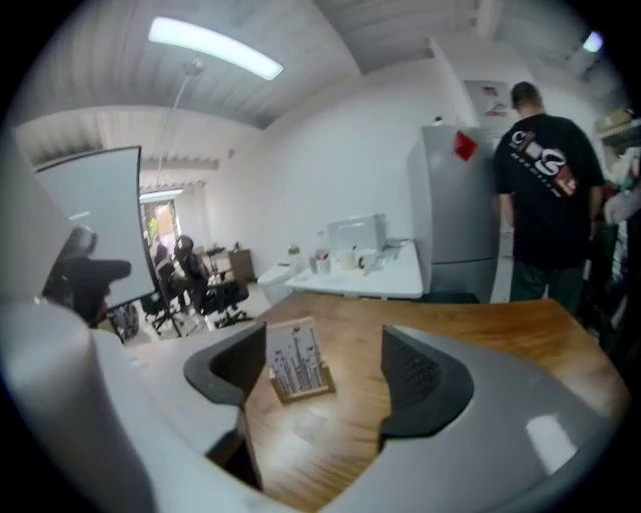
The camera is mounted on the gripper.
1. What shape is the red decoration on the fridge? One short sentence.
It's a diamond, like a square turned on its corner.
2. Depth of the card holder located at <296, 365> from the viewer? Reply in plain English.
By my estimate, the card holder located at <296, 365> is 224 mm from the camera.
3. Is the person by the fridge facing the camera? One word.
No
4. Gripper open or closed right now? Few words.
Open.
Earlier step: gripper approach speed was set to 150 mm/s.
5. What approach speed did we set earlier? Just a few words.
150 mm/s
